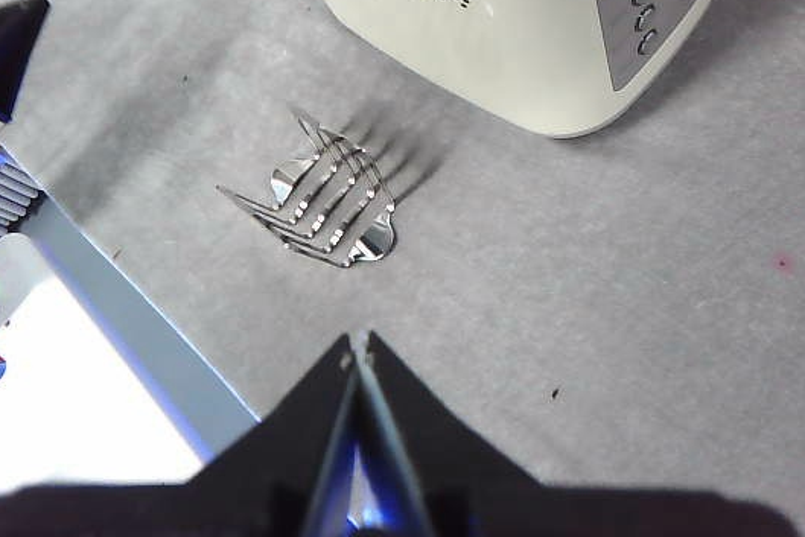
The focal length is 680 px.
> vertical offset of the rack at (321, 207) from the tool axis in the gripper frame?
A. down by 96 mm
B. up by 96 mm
A.
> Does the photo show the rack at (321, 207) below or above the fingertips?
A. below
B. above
B.
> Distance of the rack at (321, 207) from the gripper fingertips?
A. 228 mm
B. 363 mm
B.
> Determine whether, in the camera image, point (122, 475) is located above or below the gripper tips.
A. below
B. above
A.
